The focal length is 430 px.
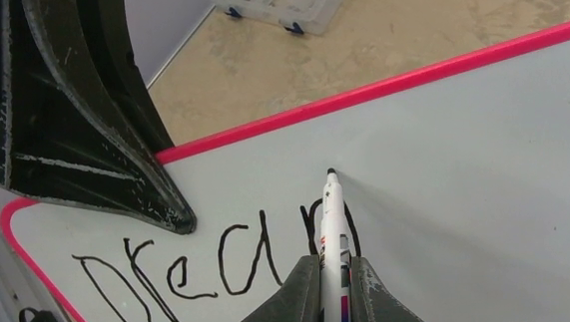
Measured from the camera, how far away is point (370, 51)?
49.9 centimetres

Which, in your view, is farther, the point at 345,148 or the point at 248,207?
the point at 248,207

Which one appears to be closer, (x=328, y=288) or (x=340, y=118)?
(x=328, y=288)

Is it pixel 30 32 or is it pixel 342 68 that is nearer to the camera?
pixel 30 32

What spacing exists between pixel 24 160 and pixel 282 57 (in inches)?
16.07

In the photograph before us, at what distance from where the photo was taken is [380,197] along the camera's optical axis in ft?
0.58

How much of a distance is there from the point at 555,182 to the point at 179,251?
0.576ft

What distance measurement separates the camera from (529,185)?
0.16 m

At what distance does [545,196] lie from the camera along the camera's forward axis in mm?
156

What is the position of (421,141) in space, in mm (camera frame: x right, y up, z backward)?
(53, 8, -163)

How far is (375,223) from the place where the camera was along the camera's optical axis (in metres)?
0.18

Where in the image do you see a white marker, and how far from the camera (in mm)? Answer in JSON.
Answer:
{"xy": [331, 209], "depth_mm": 154}

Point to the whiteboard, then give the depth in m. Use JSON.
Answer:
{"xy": [561, 177], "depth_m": 0.151}

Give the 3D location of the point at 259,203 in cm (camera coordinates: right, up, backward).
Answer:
(-1.1, -1.9, -19.7)

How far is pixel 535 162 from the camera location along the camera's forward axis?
15.3cm

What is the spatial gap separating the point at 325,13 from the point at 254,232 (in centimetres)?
40.0

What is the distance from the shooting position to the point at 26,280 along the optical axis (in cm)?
62.4

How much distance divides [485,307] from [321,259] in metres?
0.10

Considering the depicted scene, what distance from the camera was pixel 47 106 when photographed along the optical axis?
0.607 ft
